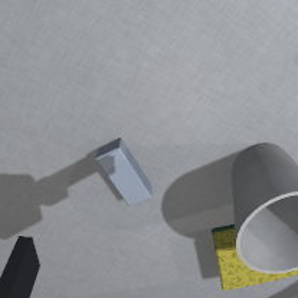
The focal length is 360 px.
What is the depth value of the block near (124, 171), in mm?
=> I'd say 310 mm.
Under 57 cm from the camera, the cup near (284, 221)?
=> Yes
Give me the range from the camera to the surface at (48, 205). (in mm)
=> About 355 mm from the camera.
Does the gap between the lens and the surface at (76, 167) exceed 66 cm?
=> No
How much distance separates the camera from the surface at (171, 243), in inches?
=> 14.9 in.
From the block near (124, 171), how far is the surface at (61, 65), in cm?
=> Approximately 10.4 cm.
